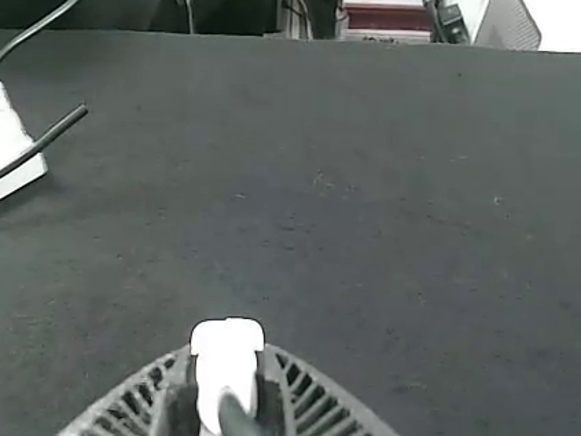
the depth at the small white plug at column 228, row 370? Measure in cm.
12.0 cm.

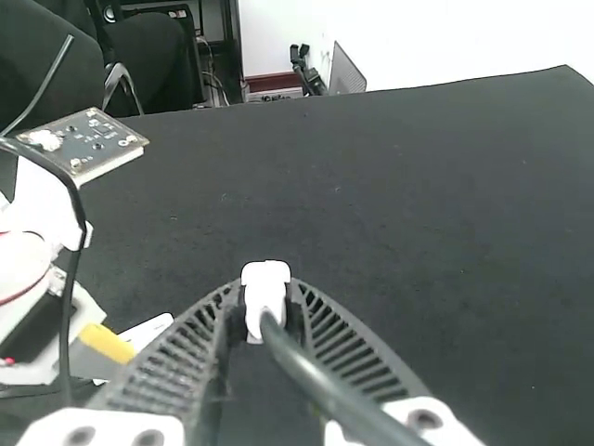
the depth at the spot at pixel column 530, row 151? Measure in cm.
38.4 cm.

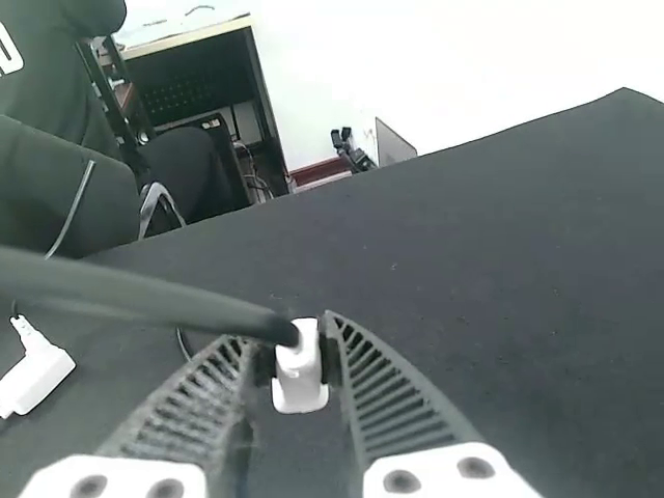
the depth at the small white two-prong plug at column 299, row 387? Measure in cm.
12.0 cm.

